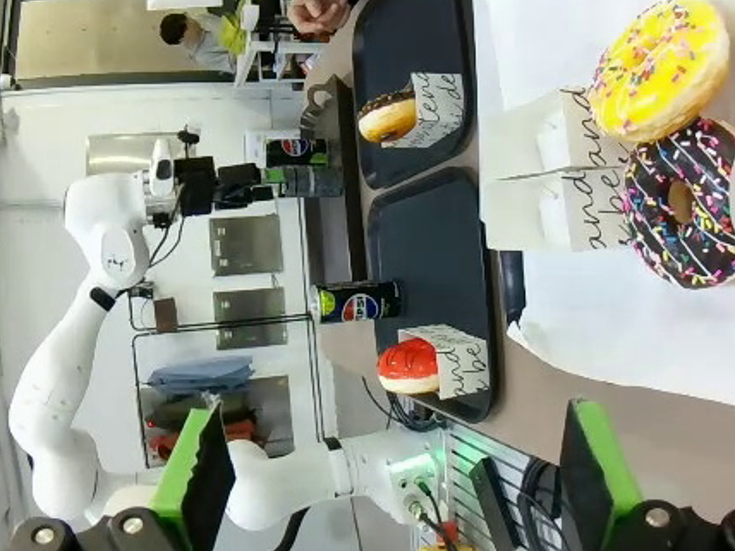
In terms of depth, which comes first from the camera: the point at (565, 48) or the point at (691, 88)?
point at (691, 88)

In terms of depth, which comes first from the camera: the point at (646, 93) or the point at (11, 23)?
point at (646, 93)

In terms of depth, which comes first from the camera: the point at (263, 54) or the point at (646, 399)?
point at (646, 399)

Distance between the point at (11, 23) and the point at (263, 54) please
I need it in mm. Leave out the unit.
1980

Next, the distance between the point at (646, 93) and the point at (646, 399). I need it in mm. Leave out the unit.
220

